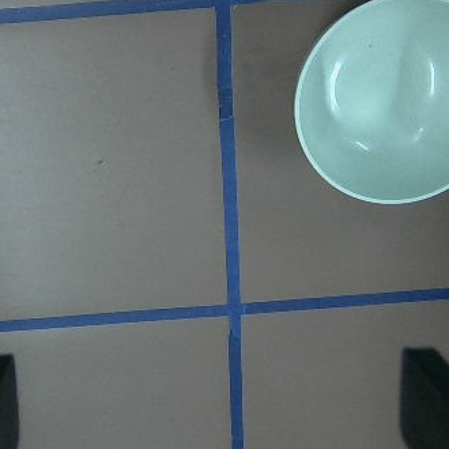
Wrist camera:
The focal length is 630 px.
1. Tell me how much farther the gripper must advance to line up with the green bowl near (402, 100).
0.294 meters
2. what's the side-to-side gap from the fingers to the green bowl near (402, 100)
0.159 meters to the right
